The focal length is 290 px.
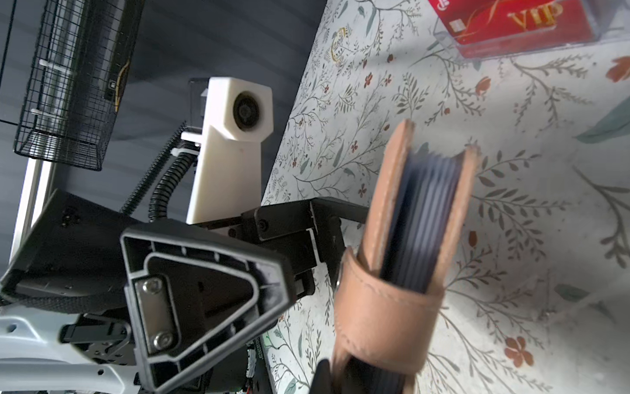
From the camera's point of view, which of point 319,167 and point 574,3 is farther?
point 319,167

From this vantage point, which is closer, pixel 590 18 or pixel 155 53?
pixel 590 18

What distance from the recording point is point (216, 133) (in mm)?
176

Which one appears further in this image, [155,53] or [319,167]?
[155,53]

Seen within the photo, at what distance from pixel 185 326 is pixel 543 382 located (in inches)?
6.40

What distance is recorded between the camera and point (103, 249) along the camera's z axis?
19.2cm

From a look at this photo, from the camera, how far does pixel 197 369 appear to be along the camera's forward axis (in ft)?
0.37

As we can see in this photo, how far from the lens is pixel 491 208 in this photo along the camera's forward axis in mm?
171

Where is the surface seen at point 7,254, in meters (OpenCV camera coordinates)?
(-0.550, 0.098, 0.574)

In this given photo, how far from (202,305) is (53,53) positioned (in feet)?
1.91

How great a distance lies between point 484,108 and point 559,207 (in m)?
0.09

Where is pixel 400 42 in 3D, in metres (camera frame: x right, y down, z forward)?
(0.092, -0.154, 0.314)

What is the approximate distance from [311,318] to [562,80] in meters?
0.30

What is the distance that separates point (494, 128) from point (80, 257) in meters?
0.27

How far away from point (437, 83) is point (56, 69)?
58.9 cm

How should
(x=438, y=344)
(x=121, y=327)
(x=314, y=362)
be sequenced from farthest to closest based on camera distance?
(x=314, y=362) > (x=121, y=327) > (x=438, y=344)

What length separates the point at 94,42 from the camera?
0.54m

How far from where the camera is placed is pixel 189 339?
0.409ft

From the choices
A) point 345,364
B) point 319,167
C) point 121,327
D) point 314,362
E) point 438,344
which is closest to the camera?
point 345,364

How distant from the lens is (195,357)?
0.12m

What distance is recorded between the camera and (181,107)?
2.001 ft

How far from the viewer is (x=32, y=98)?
51.5 cm

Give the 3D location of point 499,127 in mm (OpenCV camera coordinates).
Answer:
(118, -41, 180)
